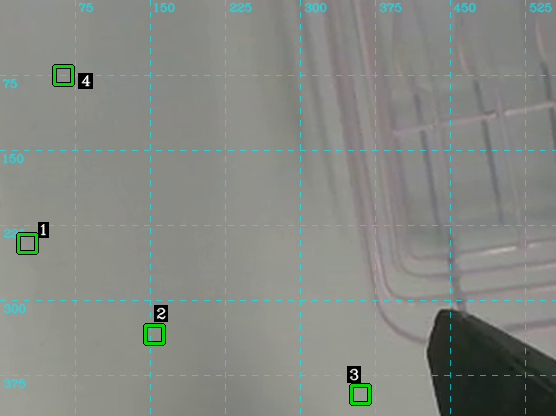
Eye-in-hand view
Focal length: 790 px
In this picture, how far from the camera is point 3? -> About 409 mm
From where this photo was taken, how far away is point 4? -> About 416 mm
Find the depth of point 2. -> About 420 mm
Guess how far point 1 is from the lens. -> About 425 mm
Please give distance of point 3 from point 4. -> About 227 mm
